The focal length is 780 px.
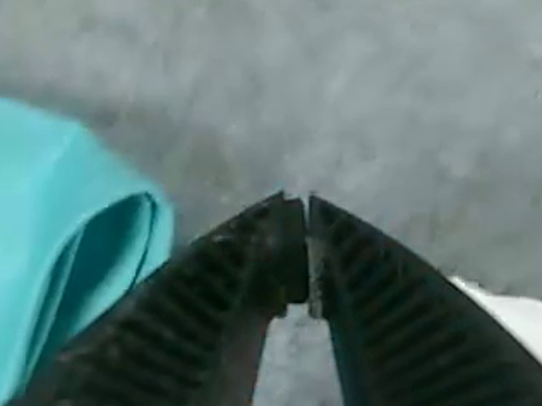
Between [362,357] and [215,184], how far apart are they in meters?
0.097

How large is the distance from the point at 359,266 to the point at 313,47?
0.091 meters

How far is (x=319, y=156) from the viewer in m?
0.195

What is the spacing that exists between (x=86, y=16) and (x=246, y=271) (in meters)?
0.097

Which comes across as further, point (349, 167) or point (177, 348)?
point (349, 167)

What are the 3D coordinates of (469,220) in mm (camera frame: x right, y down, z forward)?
(51, 5, 201)

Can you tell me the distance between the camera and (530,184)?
0.666 ft

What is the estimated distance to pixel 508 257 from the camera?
0.202 meters

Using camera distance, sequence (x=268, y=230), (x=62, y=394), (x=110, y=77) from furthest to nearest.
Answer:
(x=110, y=77), (x=268, y=230), (x=62, y=394)

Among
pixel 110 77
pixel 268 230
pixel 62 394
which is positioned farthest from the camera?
pixel 110 77

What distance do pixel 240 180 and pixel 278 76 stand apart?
2.8 cm

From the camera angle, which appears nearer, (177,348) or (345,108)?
(177,348)

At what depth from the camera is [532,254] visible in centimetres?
20.3

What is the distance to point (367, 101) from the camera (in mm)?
196

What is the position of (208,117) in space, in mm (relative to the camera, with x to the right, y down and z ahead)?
(-15, -21, 191)

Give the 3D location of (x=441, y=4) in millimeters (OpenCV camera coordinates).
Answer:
(45, -52, 199)

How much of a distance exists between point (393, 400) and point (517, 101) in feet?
0.430

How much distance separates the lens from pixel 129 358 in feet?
0.324

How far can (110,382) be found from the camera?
0.313 feet

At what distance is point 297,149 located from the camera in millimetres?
194

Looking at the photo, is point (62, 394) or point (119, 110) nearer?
point (62, 394)

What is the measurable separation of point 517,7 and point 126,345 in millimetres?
149

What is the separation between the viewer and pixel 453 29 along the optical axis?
199 mm
